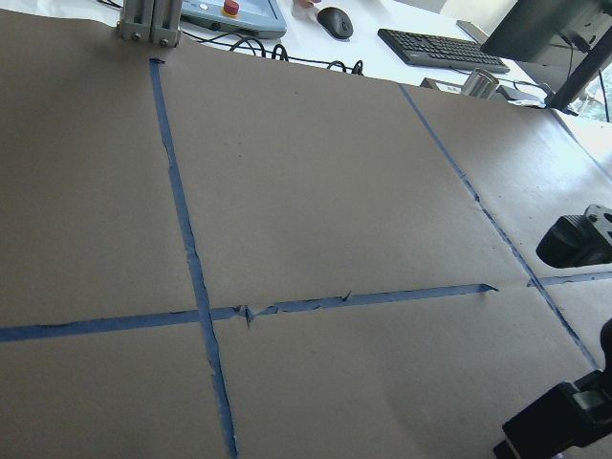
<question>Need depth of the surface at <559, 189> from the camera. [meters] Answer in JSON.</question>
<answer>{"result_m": 0.711}</answer>
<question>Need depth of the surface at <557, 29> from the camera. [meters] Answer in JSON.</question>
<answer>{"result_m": 0.946}</answer>
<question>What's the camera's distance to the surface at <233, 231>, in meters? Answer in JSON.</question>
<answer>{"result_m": 0.407}</answer>
